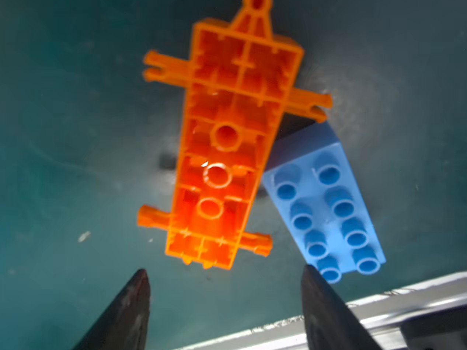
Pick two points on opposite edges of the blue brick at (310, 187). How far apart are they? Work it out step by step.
Real size: about 6.6 cm
Opposite edges: (290, 135), (344, 272)
Size in pixels = sqrt((344 - 290)^2 + (272 - 135)^2) = 147 px
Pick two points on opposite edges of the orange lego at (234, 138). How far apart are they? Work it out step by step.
Real size: about 9.9 cm
Opposite edges: (230, 267), (240, 9)
Size in pixels = sqrt((240 - 230)^2 + (267 - 9)^2) = 258 px
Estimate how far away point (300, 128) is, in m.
0.106
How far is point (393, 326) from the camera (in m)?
0.161
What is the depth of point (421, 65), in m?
0.091
